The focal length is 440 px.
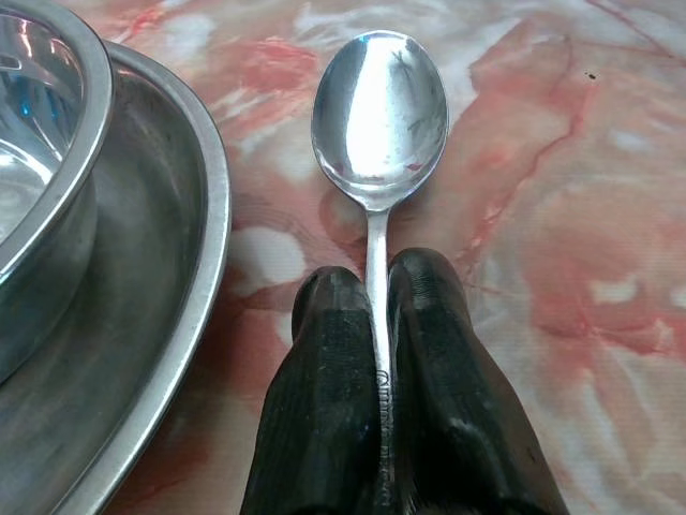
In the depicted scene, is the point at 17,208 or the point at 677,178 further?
the point at 677,178

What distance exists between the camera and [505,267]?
0.125 m

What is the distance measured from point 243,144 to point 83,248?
6.8 cm

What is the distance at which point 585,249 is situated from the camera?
12.9cm

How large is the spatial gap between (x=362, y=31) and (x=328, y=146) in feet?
0.340

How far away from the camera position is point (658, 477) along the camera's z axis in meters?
0.094

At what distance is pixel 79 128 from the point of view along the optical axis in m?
0.085

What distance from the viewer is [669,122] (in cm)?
16.4

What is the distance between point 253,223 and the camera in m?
0.136

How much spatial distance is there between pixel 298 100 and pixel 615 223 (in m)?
0.123

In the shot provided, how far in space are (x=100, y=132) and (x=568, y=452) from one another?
12.1 centimetres

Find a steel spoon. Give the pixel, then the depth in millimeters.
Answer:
[378, 117], 129 millimeters

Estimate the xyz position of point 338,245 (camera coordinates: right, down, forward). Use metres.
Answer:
(-0.002, -0.004, 0.130)

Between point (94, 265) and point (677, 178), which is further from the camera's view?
point (677, 178)

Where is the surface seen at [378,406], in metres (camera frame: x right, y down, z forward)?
(0.005, 0.022, 0.063)

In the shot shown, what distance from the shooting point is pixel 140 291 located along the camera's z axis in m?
0.118

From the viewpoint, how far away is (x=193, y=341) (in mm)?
81
